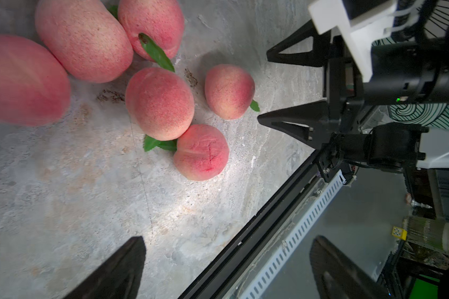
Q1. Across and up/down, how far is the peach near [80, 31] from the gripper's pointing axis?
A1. 13.3 cm to the left, then 10.1 cm up

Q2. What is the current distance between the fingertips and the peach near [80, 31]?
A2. 20.9 cm

